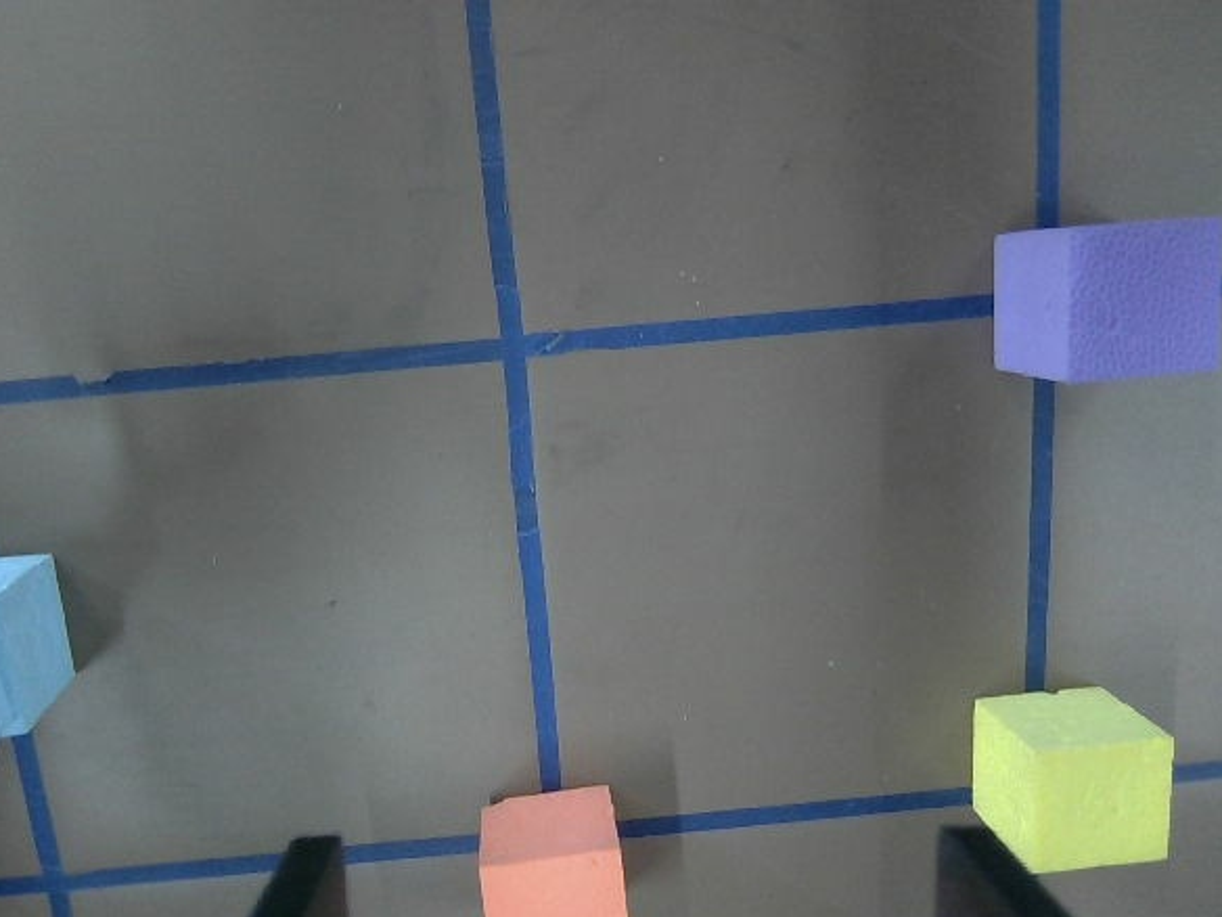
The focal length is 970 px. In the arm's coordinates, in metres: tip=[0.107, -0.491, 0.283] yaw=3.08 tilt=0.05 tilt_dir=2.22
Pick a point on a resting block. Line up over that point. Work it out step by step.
Resting block: pixel (551, 863)
Where the gripper would land: (569, 535)
Error right in the image ≈ -0.012 m
Error up in the image ≈ -0.131 m
Image right, in the arm's axes = (cos(yaw), sin(yaw)) = (cos(3.08), sin(3.08)) = (-0.998, 0.062)
Image up, in the arm's axes = (-sin(yaw), cos(yaw)) = (-0.062, -0.998)
Move = error right · image right + error up · image up = -0.012 · (-0.998, 0.062) + (-0.131) · (-0.062, -0.998) = (0.020, 0.130) m
Goal = tip + move = (0.107, -0.491) + (0.020, 0.130) = (0.127, -0.361) m
Length of the move = √(0.020² + 0.130²) = 0.132 m
Lined up to begin with (within 0.02 m)? 0.132 ≥ 0.02, so no
